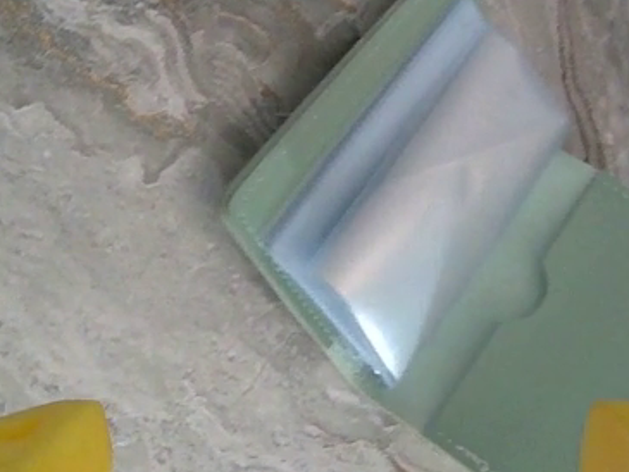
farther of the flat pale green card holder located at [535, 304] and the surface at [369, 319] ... The flat pale green card holder located at [535, 304].
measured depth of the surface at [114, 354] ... 153 mm.
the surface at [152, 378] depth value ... 159 mm.
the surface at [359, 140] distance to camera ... 166 mm.
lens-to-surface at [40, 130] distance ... 136 mm.
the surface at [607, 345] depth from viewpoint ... 187 mm.
